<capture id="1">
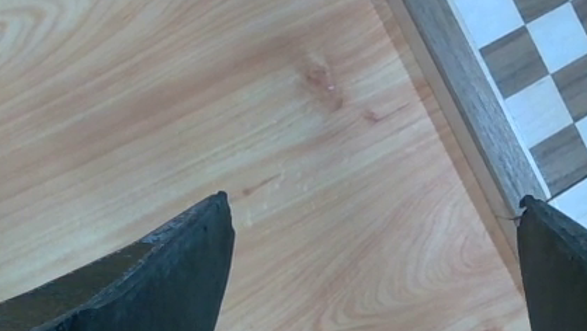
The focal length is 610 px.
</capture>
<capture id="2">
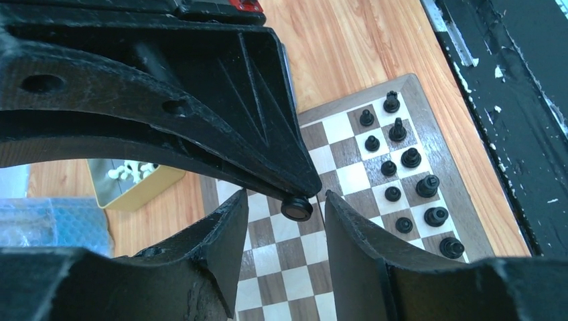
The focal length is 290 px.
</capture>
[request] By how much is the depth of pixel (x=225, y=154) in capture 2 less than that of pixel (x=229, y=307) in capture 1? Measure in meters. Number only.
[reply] 0.208
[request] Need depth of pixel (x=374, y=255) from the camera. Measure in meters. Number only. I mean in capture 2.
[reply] 0.071
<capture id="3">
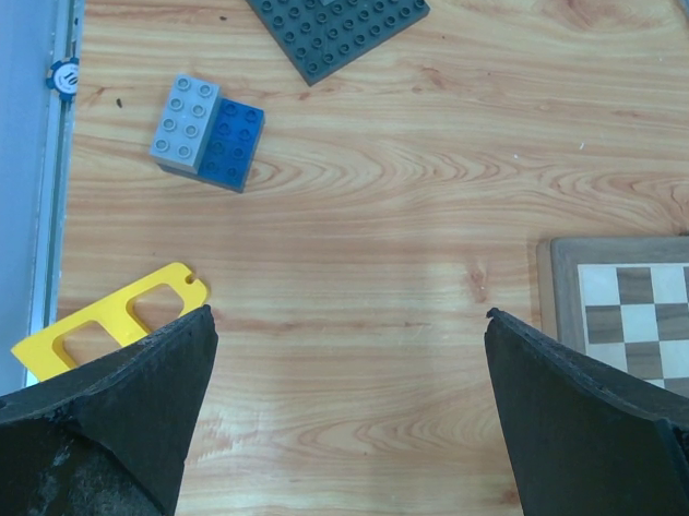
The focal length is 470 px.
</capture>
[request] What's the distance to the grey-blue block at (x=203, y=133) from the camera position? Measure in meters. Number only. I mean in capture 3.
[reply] 0.340
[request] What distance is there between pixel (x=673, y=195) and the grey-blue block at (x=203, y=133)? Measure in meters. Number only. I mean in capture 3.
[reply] 0.406
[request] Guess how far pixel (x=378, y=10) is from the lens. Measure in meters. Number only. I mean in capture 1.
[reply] 0.326
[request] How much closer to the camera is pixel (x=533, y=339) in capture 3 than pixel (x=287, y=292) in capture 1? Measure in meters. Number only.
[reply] 0.210
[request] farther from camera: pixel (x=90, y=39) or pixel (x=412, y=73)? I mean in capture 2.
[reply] pixel (x=412, y=73)
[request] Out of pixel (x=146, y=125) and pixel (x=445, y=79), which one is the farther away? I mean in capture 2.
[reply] pixel (x=445, y=79)
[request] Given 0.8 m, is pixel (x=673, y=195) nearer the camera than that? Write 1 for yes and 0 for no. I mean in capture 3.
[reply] 1
